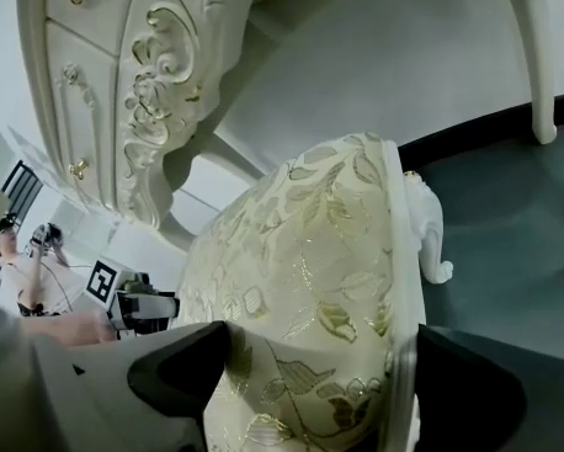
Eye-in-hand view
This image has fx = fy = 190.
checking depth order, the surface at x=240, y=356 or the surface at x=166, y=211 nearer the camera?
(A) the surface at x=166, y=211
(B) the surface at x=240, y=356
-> (B) the surface at x=240, y=356
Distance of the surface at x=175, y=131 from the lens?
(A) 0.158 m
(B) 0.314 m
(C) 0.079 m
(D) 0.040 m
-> (A) 0.158 m
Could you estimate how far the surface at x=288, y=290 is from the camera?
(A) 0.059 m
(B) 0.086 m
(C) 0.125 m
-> (B) 0.086 m
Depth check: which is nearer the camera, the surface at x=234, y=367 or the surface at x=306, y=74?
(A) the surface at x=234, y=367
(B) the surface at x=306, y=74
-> (A) the surface at x=234, y=367
